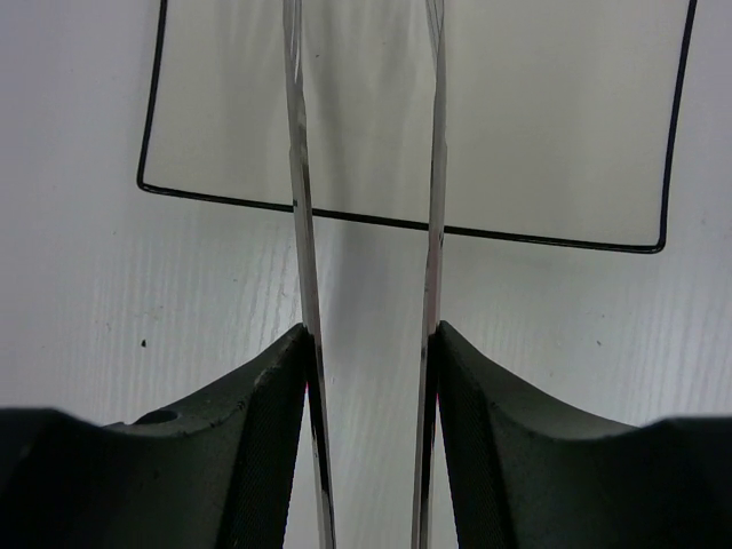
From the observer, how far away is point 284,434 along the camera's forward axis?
4.28 inches

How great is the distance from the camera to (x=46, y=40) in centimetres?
19.7

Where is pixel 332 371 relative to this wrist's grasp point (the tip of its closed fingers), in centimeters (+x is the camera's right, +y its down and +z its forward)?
(-1.7, 2.5, 6.0)

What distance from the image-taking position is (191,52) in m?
0.191

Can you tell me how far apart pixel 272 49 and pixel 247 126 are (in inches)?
1.35

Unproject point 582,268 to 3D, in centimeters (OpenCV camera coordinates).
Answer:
(9.7, -0.4, 20.6)

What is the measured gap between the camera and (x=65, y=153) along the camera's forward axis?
20.1cm

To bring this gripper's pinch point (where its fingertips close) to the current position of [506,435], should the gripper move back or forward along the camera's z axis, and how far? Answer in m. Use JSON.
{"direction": "back", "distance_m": 0.082}

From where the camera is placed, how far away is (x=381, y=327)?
0.208 meters

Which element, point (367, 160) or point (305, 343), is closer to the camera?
point (305, 343)

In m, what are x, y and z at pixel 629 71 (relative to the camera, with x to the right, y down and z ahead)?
(0.112, -0.089, 0.193)

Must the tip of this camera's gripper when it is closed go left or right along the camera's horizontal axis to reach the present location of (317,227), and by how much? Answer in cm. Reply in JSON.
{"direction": "left", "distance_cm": 2.3}

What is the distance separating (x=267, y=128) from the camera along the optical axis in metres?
0.194

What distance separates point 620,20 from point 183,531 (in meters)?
0.235

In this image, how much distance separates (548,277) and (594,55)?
98 millimetres

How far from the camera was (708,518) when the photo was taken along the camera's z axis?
0.032m

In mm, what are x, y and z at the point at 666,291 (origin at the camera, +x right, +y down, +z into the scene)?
(137, 7, 207)

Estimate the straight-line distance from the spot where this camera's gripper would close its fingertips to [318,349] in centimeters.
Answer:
6.3

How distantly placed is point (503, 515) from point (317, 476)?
16.1 cm

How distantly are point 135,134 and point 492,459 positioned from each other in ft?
0.662

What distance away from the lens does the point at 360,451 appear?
213 mm

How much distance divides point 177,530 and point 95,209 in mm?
188

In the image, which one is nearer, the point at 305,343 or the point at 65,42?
the point at 305,343

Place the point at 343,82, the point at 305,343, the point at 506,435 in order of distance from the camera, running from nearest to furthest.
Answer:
the point at 506,435 → the point at 305,343 → the point at 343,82

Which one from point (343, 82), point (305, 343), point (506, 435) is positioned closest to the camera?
point (506, 435)

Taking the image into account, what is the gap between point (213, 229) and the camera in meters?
0.204

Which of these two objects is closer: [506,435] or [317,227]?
[506,435]
